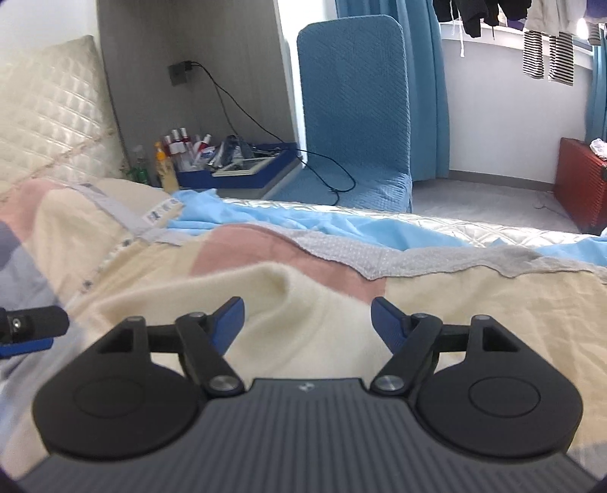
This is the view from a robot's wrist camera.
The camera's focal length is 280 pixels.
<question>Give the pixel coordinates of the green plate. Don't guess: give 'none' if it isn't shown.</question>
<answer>none</answer>
